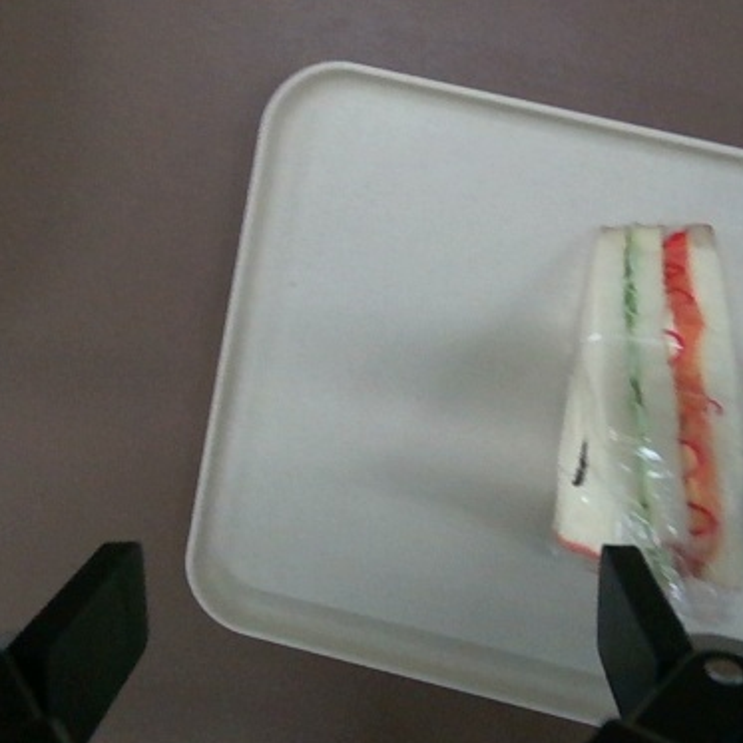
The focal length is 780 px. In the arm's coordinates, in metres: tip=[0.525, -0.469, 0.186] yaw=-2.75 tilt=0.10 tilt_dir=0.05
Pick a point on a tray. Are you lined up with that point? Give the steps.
Tray: pixel (391, 397)
Spot straight below the gripper: (445, 371)
Gap right in the picture ≈ -0.025 m
Gap up in the picture ≈ -0.013 m
Picture right, in the arm's axes = (cos(yaw), sin(yaw)) = (cos(-2.75), sin(-2.75)) = (-0.924, -0.382)
Picture up, in the arm's axes = (-sin(yaw), cos(yaw)) = (0.382, -0.924)
Move = gap right × picture right + gap up × picture up = -0.025 × (-0.924, -0.382) + (-0.013) × (0.382, -0.924) = (0.018, 0.022) m
Goal = tip + move = (0.525, -0.469) + (0.018, 0.022) = (0.543, -0.447) m
Length of the move = √(0.018² + 0.022²) = 0.028 m
Lined up (within 0.02 m)? 0.028 ≥ 0.02, so no
